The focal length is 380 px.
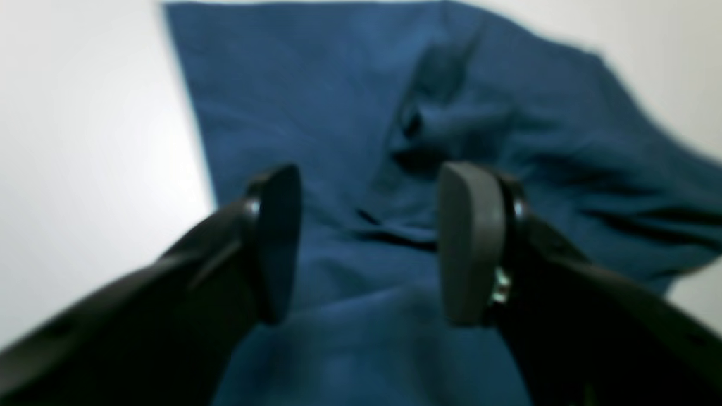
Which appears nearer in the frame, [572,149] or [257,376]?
[257,376]

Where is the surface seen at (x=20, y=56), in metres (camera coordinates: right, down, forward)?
(-0.181, -0.078, 0.208)

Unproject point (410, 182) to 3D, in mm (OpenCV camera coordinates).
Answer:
(31, -12, 237)

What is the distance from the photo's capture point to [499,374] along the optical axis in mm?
219

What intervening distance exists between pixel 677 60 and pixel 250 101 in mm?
388

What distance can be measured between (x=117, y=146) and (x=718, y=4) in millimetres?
576

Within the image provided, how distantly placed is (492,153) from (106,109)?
0.23 metres

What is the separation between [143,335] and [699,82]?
475 millimetres

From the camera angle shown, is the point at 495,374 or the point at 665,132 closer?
the point at 495,374

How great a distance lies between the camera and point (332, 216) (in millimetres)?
223

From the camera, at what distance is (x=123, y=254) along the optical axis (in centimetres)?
19.0

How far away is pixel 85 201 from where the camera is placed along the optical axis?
19.4cm

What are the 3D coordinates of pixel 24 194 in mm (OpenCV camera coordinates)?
(-162, -4, 189)

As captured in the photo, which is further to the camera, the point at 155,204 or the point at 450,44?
the point at 450,44

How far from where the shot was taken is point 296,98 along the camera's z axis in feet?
0.79

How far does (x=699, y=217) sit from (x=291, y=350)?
0.32 meters

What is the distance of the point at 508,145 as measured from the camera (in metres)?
0.26

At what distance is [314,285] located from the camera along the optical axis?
0.683 feet

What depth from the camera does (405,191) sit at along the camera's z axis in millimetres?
235

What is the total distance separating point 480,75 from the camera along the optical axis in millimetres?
275

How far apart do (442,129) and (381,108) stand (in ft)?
0.14
